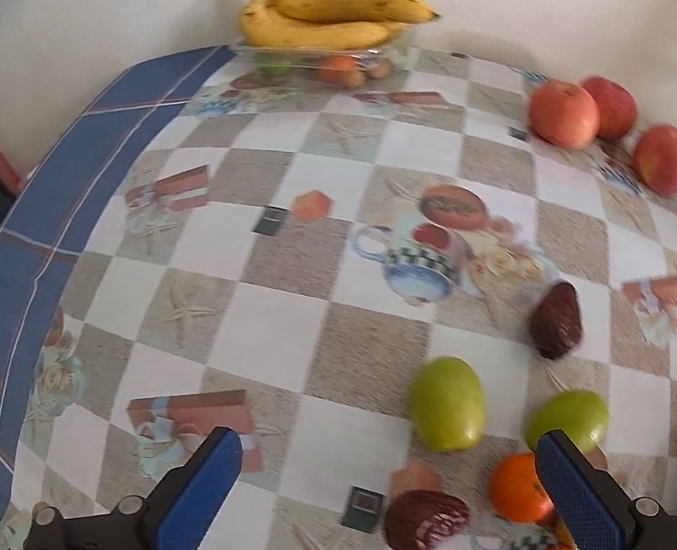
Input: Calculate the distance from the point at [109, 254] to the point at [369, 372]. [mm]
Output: Somewhere around 238 mm.
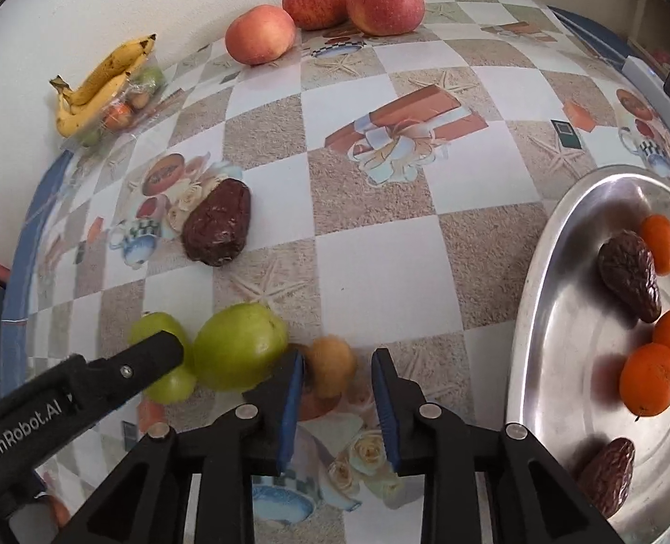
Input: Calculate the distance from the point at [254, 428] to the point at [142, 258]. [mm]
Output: Somewhere around 176 mm.
